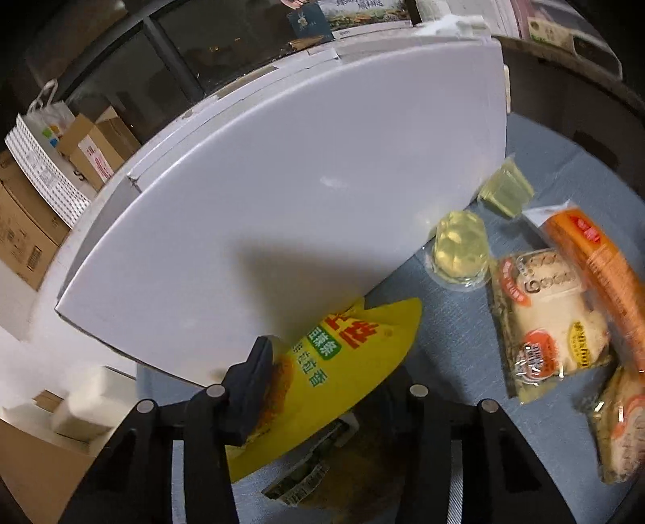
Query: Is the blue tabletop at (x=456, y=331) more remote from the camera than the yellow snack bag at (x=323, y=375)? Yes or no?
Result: yes
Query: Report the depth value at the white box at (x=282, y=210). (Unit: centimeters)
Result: Around 8.3 cm.
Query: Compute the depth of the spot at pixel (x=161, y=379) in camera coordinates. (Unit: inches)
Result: 6.9 in.
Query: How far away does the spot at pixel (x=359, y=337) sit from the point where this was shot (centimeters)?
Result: About 10.1 cm from the camera.
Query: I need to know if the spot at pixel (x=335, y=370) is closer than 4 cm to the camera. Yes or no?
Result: no
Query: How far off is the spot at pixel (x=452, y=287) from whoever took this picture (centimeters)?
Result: 13.2 cm or so.
